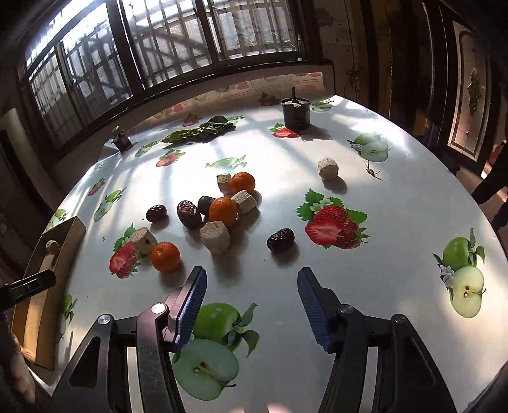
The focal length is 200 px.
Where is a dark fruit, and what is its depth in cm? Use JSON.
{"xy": [279, 241], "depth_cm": 17.7}
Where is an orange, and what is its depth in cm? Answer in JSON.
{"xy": [164, 257], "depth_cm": 17.9}
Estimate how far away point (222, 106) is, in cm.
56.8
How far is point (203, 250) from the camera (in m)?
0.205
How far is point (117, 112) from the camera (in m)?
1.106
